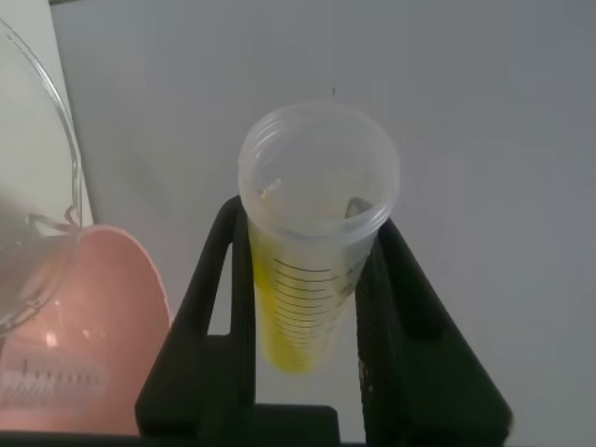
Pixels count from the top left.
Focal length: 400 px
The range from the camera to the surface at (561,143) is 279 mm.
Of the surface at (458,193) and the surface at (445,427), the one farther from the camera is the surface at (458,193).
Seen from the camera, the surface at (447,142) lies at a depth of 283 mm.
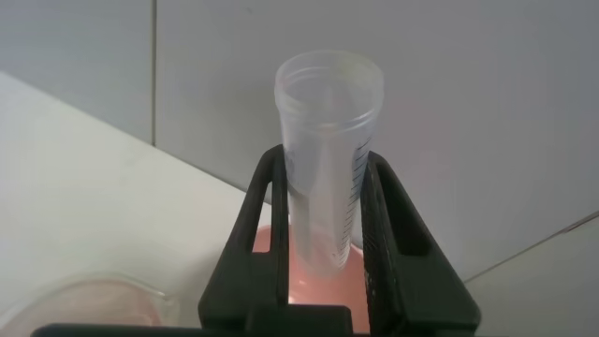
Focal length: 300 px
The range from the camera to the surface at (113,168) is 318 mm.
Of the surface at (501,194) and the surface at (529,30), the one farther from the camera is the surface at (501,194).
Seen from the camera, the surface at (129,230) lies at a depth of 283 mm.
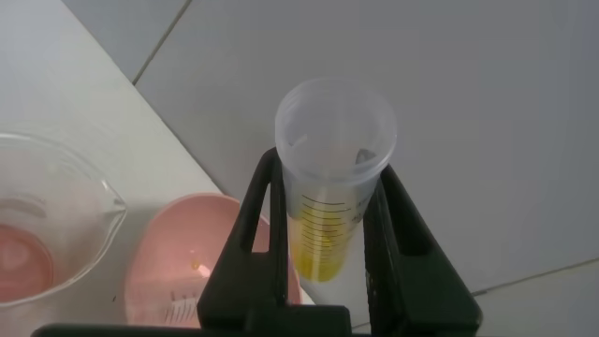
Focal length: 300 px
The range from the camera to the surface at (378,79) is 256 mm.
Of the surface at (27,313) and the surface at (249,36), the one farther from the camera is the surface at (249,36).
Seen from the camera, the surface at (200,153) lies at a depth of 351 mm.
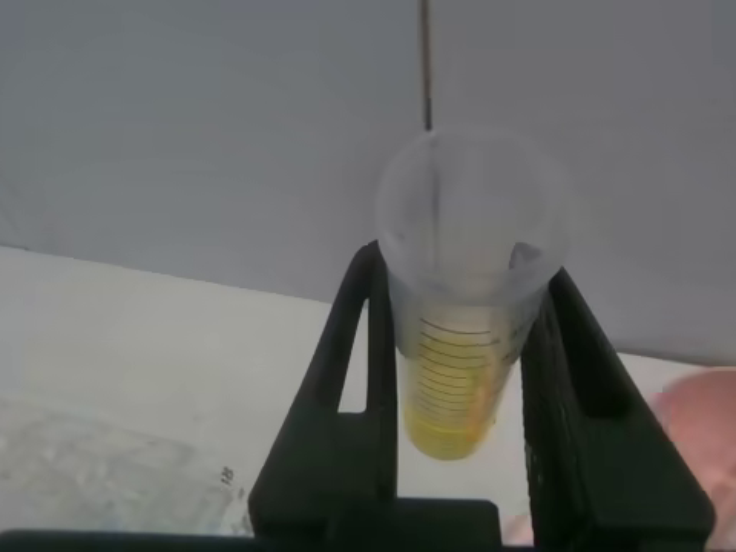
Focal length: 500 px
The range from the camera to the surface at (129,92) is 359 mm.
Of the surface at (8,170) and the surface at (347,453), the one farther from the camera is the surface at (8,170).
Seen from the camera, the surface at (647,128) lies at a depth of 257 mm.
